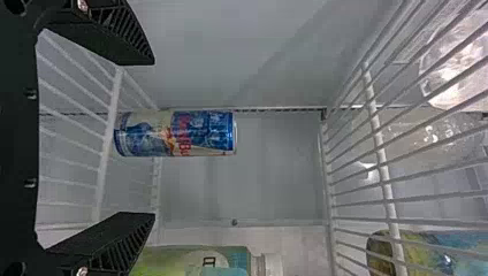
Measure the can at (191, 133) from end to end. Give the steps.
True span ~ 13.1 cm
Opposite edges: (114, 133), (235, 133)
Span in pixels = 235 - 114 = 121 px
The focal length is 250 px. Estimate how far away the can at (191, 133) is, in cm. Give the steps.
Distance = focal length * true span / span in pixels = 250 * 13.1 / 121 = 27.1 cm
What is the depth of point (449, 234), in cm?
25.5
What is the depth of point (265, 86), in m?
0.356
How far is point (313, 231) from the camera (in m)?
0.388
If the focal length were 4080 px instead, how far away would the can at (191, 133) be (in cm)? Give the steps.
Distance = focal length * true span / span in pixels = 4080 * 13.1 / 121 = 441.7 cm
